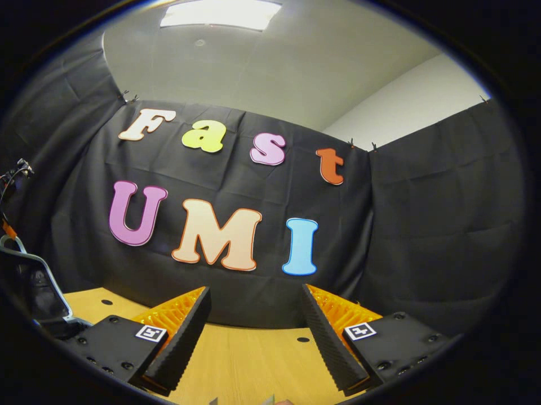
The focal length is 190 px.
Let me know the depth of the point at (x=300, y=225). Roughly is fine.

216 mm.

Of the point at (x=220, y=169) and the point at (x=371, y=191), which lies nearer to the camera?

The point at (x=220, y=169).

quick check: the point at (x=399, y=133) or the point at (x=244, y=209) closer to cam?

The point at (x=244, y=209).

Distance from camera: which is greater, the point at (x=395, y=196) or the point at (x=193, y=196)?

The point at (x=395, y=196).

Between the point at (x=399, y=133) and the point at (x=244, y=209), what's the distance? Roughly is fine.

452 mm.

